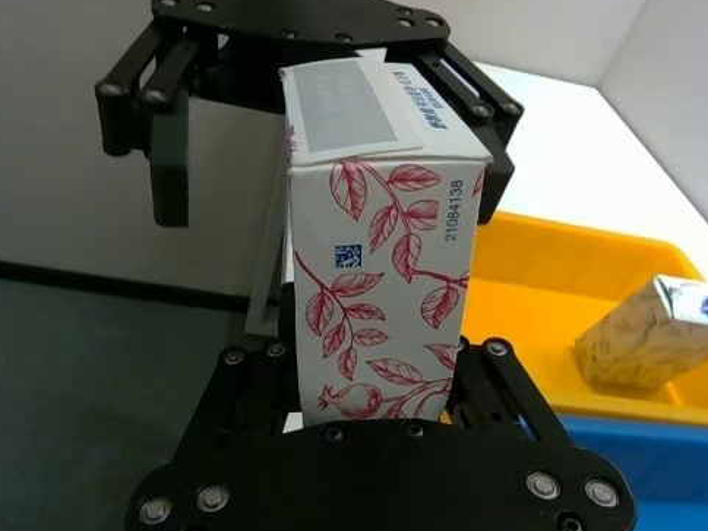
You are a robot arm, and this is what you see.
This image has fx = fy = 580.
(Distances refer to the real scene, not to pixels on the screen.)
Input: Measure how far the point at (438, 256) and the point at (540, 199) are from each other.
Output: 52.9 centimeters.
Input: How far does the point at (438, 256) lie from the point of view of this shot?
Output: 11.5 centimeters.
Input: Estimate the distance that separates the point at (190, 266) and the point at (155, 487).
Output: 109.4 centimeters.
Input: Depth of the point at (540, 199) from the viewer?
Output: 60.8 centimeters.
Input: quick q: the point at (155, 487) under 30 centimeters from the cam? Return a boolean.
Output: True
